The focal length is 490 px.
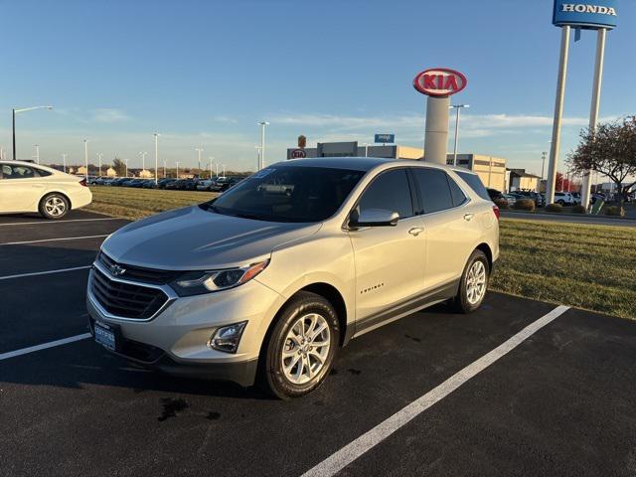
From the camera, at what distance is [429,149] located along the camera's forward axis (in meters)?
17.6

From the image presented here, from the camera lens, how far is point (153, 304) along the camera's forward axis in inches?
123

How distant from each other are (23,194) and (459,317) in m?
12.1

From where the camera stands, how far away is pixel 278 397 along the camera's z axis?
348 cm

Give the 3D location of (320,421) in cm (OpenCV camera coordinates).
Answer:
(2, 123, 327)

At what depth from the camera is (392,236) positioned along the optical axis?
4.27 metres

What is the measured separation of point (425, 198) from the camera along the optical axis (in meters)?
4.99

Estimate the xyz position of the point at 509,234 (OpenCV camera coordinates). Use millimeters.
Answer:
(5166, -121, 13219)

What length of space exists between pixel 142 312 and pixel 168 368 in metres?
0.39

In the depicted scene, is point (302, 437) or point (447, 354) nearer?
point (302, 437)

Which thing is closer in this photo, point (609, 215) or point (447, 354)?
point (447, 354)

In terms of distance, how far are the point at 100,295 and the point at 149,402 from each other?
0.84m

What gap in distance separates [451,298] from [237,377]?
121 inches

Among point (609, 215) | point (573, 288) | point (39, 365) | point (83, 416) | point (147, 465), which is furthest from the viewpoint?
point (609, 215)

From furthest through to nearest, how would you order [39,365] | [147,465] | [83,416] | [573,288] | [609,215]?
[609,215]
[573,288]
[39,365]
[83,416]
[147,465]

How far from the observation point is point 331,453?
9.54ft

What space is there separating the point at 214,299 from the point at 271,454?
98 centimetres

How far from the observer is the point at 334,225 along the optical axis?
12.6ft

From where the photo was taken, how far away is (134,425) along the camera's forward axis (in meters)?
3.15

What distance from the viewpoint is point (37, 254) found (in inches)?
335

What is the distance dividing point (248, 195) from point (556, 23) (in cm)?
4335

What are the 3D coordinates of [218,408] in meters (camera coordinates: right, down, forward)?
(-0.69, 1.18, 3.40)

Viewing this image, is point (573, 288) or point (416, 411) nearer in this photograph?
point (416, 411)
